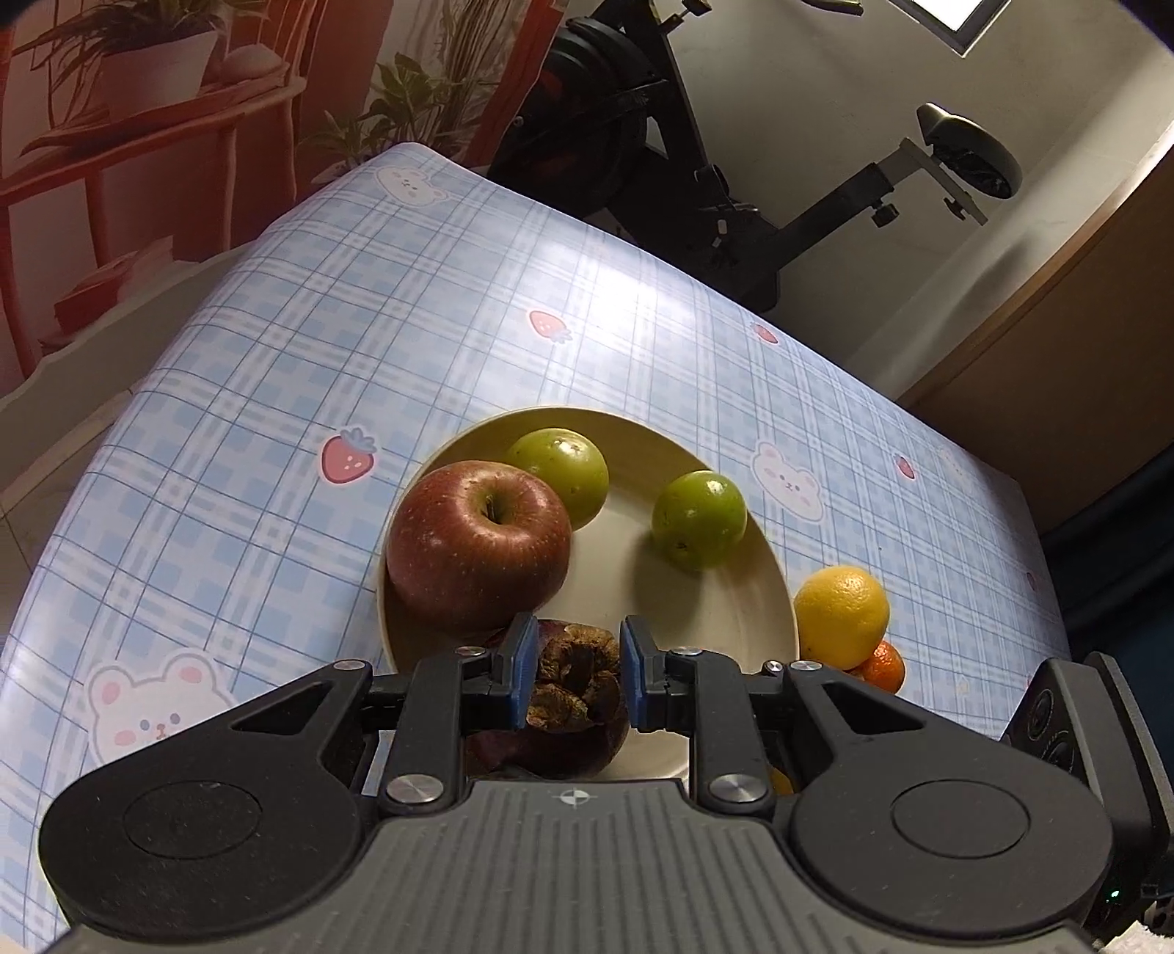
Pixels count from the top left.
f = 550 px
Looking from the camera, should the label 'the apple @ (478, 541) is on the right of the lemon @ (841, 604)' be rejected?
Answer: yes
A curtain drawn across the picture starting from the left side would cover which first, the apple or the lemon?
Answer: the apple
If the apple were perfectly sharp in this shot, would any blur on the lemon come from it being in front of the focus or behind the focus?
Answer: behind the focus
